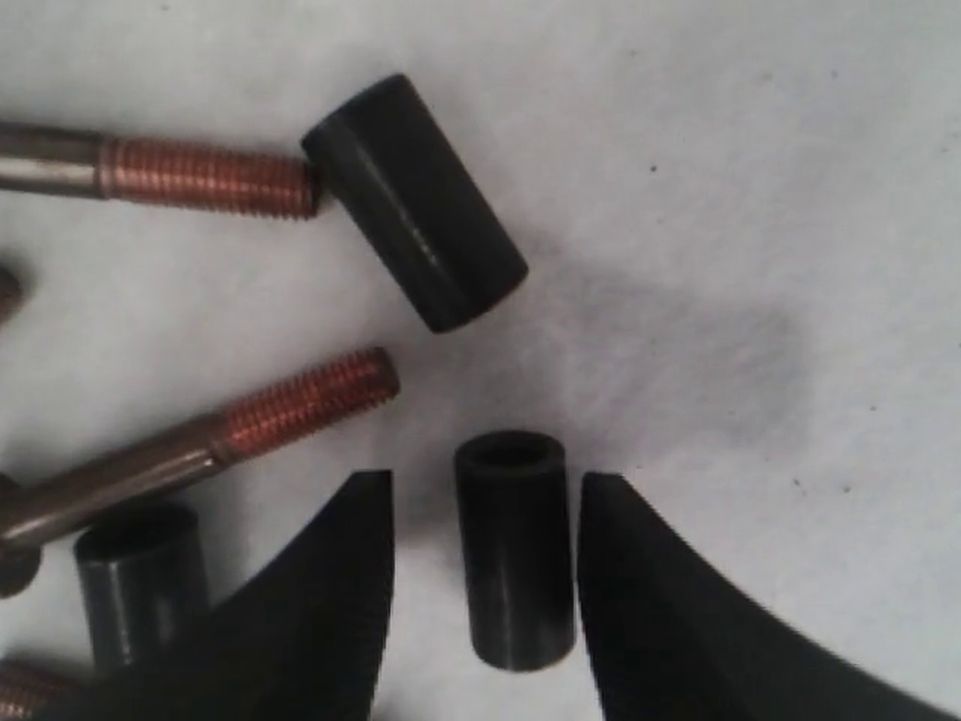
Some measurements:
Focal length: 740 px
true length of the short black cylindrical sleeve @ column 515, row 549 = 3.6 cm
the short black cylindrical sleeve @ column 515, row 549 grip opening = 1.7 cm
dist the short black cylindrical sleeve @ column 515, row 549 to the loose copper-coloured threaded bolt @ column 225, row 442 = 4.6 cm
